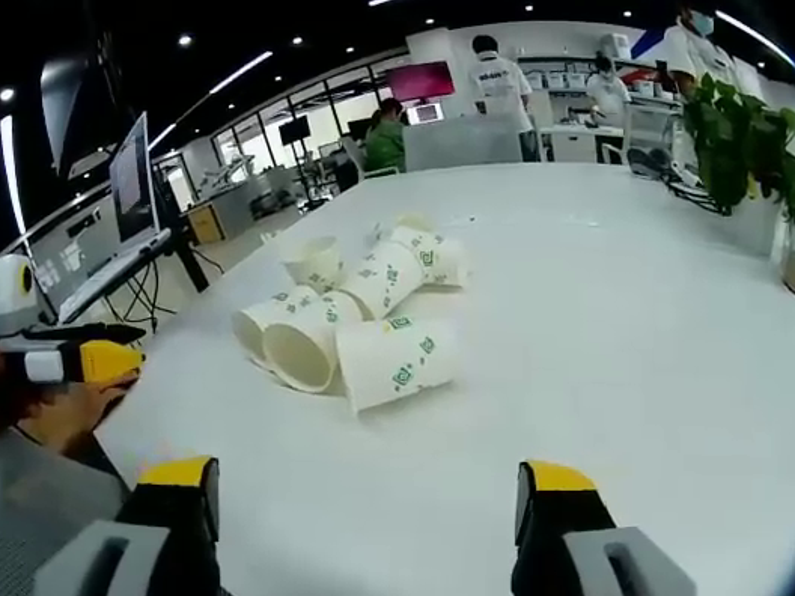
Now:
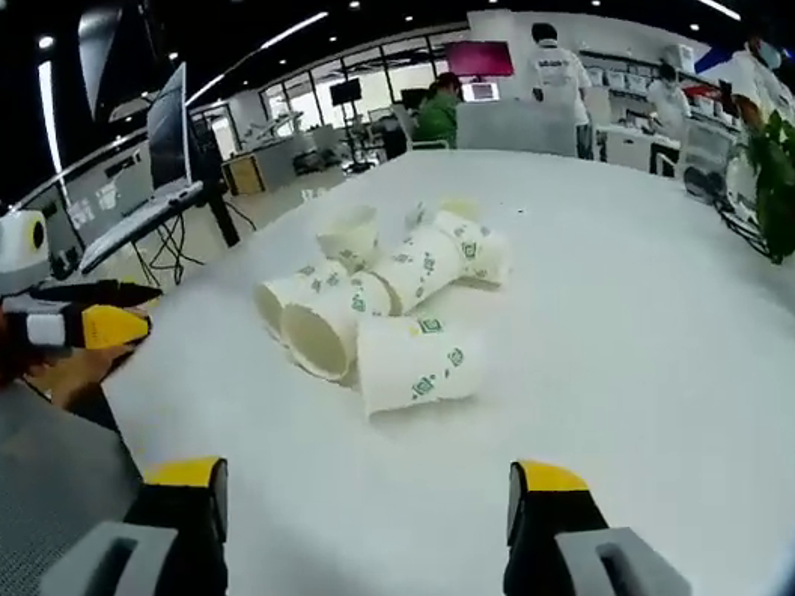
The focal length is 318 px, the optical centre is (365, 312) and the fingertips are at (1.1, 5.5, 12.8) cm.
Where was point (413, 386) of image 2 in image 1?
[393, 378]
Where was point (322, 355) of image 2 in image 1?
[306, 371]
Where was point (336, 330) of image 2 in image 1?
[316, 341]
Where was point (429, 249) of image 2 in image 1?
[391, 261]
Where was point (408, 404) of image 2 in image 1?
[392, 397]
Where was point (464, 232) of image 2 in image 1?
[421, 242]
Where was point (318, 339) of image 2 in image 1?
[300, 354]
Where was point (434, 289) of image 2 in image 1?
[400, 298]
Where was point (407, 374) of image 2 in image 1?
[386, 368]
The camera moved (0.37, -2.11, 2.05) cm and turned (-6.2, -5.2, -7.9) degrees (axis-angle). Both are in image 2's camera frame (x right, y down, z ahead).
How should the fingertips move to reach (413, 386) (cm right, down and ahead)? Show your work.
Match in image 1: (393, 378)
Lens distortion: small
Corrected for the turn = (393, 378) rotated by (6.2, 5.2, 7.9) degrees = (415, 349)
Disparity in y = 349 - 386 = -37 px
Pixels from centre = 349 - 312 = 37 px
Depth = (focal length * move down - pixels from centre * move ahead) / disparity = (318 * (-2.11) - 37 * 2.05) / (-37) = (-670.98 - 75.85) / (-37) = -746.83 / (-37) = 20.2 cm
Right of the camera ~ 3.1 cm
Down from the camera ~ 4.9 cm
From the fingertips = (right, down, depth) - fingertips = (3.1, 4.9, 20.2) - (1.1, 5.5, 12.8) = (2.0, -0.6, 7.4) cm
Is that point where the fingertips would close? no
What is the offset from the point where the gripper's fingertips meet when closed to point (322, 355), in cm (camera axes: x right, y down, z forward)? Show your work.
Match in image 1: (306, 371)
Lens distortion: small
Corrected for the turn = (306, 371) rotated by (6.2, 5.2, 7.9) degrees = (331, 329)
Disparity in y = 329 - 355 = -26 px
Pixels from centre = 329 - 312 = 17 px
Depth = (focal length * move down - pixels from centre * move ahead) / disparity = (318 * (-2.11) - 17 * 2.05) / (-26) = (-670.98 - 34.85) / (-26) = -705.83 / (-26) = 27.1 cm
Right of the camera = (x - centre x) * depth / focal length = (322 - 365) * 27.1 / 318 = -3.7 cm
Down from the camera = (y - centre y) * depth / focal length = (355 - 312) * 27.1 / 318 = 3.7 cm
From the fingertips = (right, down, depth) - fingertips = (-3.7, 3.7, 27.1) - (1.1, 5.5, 12.8) = (-4.8, -1.8, 14.3) cm
Is that point where the fingertips would close? no
